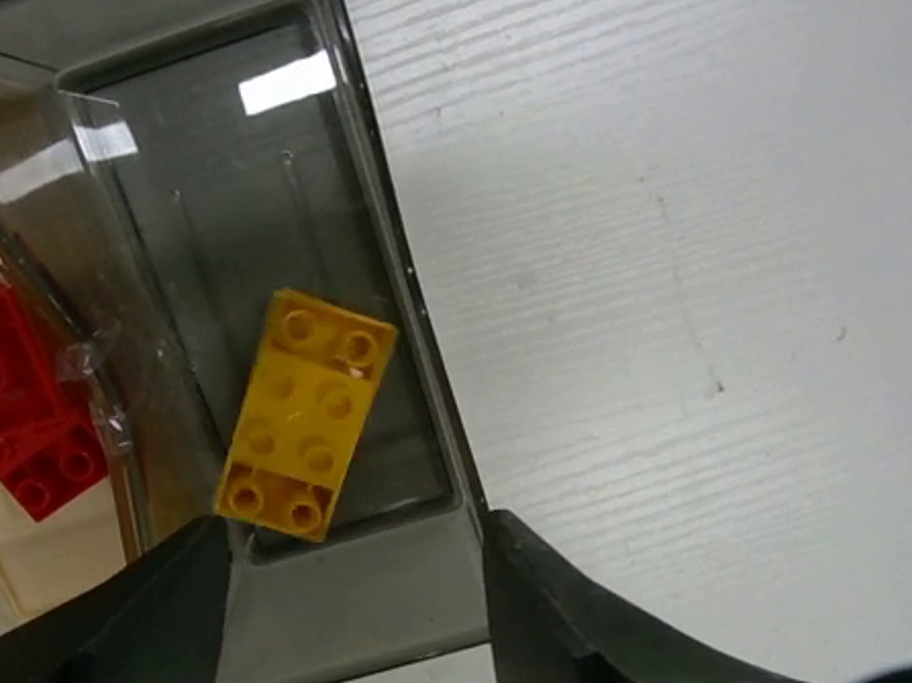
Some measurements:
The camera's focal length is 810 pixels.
Do your fingertips sit right of the yellow brick seen at (309, 414)?
(A) No (B) Yes
B
In camera terms, the target is the yellow brick seen at (309, 414): what left/right, up/down and forward/back move should the grey bin seen at (360, 614) make to get there?
(A) 1.3 cm to the left, then 5.2 cm down, then 0.5 cm back (B) 1.3 cm to the left, then 5.2 cm up, then 0.5 cm back
B
